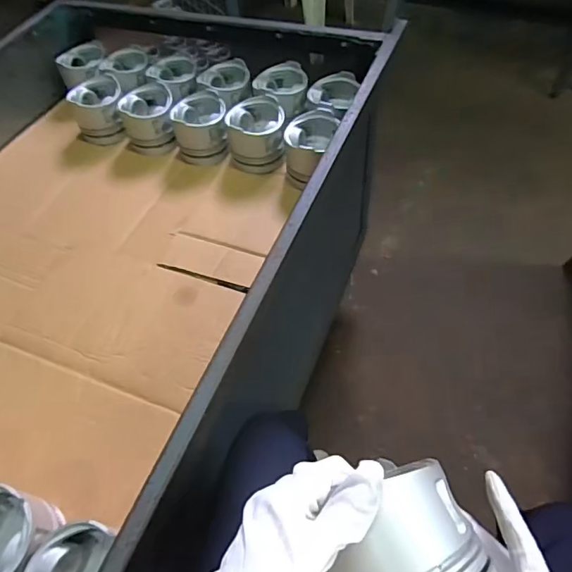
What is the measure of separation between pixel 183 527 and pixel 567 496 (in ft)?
2.771

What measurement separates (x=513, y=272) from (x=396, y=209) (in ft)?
1.314

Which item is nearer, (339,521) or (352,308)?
(339,521)

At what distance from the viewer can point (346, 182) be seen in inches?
37.16

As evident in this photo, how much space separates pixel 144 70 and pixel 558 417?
1.209 meters

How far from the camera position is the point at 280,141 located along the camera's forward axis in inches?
32.78

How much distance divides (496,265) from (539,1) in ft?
4.243

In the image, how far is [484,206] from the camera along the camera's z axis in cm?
156.8

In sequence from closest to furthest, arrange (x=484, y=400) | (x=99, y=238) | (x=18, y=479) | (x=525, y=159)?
1. (x=18, y=479)
2. (x=99, y=238)
3. (x=484, y=400)
4. (x=525, y=159)

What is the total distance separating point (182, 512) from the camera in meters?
0.456

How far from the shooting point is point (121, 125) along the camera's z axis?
0.928 metres

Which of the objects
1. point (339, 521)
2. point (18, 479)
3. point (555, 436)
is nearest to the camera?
point (339, 521)

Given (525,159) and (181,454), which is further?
(525,159)

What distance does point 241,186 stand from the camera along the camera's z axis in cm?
85.2

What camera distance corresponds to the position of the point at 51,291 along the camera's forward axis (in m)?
0.735

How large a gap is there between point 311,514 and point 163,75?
0.926 metres

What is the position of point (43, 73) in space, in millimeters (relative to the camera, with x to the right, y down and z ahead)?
(-520, -455, 1018)

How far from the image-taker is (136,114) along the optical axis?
0.920 meters

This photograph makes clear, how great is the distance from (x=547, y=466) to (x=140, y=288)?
91.2 cm

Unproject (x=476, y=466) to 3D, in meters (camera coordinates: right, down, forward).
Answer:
(0.432, 0.409, 1.077)

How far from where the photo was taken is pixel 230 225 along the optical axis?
799 millimetres

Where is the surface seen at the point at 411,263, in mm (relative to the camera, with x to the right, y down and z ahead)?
(406, -74, 1544)

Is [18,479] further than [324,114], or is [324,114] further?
[324,114]
